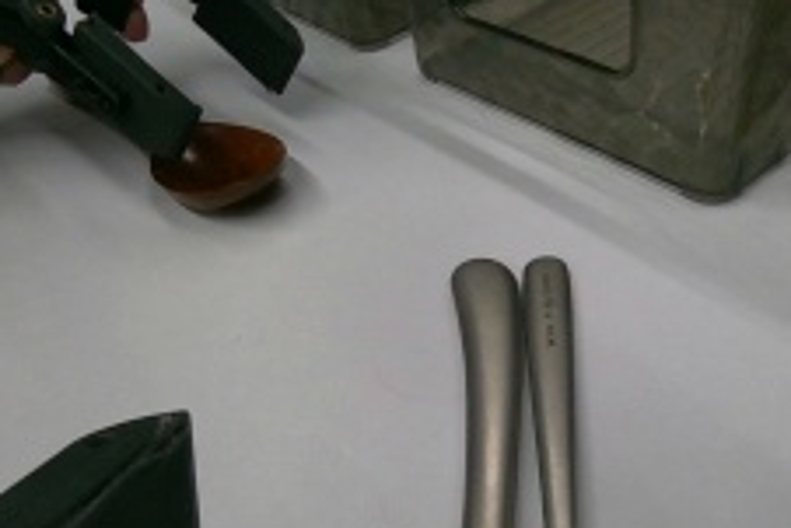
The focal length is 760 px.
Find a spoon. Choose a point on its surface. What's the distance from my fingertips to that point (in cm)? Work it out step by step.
Where the fingertips would meet: pixel (539, 425), depth ≈ 11.2 cm
Spoon: pixel (229, 162), depth ≈ 25.7 cm
Forward = object depth − fingertip depth = 25.7 − 11.2 = 14.5 cm
Right of the fingertips ≈ -9.3 cm
Down from the fingertips ≈ -8.1 cm
Straight-line distance = √(forward² + right² + down²) = √(14.5² + (-9.3)² + (-8.1)²) = 19.0 cm
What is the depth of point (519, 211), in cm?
23.9
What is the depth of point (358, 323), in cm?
21.4
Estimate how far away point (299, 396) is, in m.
0.198
